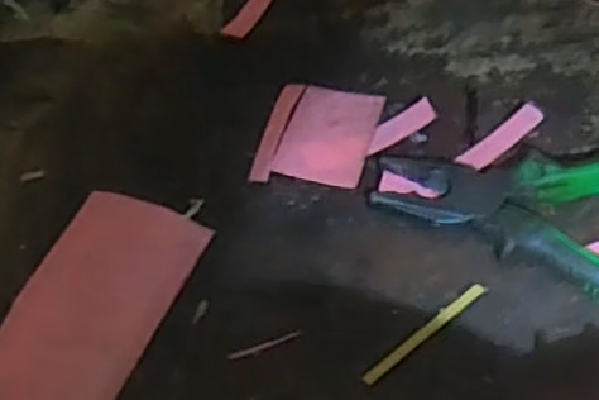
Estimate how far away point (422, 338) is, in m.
0.40
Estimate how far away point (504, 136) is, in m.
0.45
